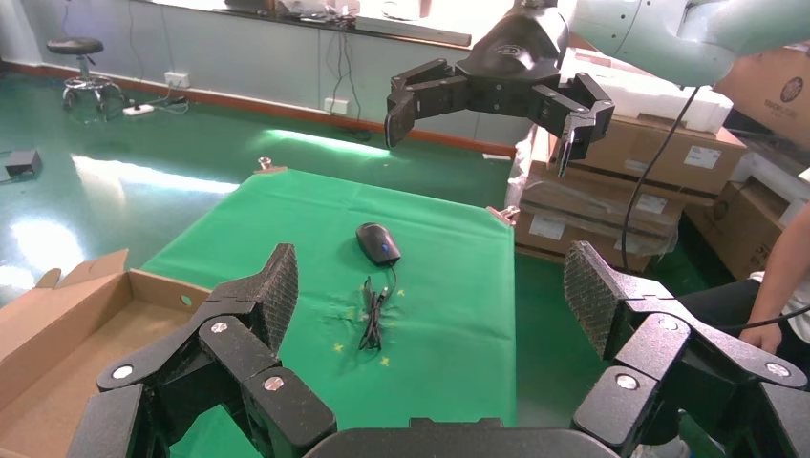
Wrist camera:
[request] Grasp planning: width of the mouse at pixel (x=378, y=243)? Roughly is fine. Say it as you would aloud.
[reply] Six centimetres.
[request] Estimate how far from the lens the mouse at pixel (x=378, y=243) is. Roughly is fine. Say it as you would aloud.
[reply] Seventy-three centimetres.
